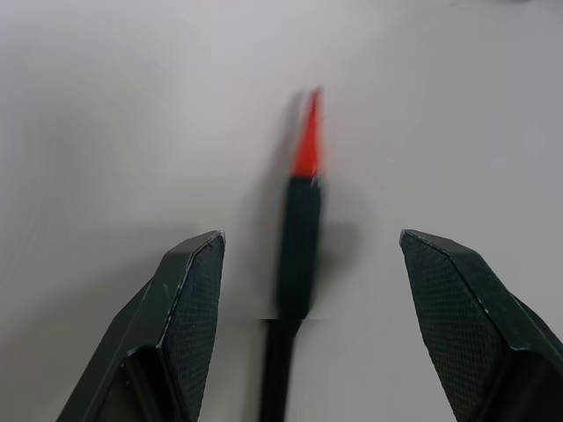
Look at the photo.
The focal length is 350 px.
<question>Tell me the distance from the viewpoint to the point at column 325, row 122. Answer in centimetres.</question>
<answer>11cm</answer>
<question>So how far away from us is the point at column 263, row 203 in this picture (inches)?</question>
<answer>4in</answer>
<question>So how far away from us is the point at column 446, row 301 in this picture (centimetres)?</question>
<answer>8cm</answer>
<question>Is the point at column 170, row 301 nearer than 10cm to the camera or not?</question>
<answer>yep</answer>
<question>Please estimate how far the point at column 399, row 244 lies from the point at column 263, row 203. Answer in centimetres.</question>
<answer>5cm</answer>
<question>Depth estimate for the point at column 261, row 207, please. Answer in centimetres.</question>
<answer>11cm</answer>
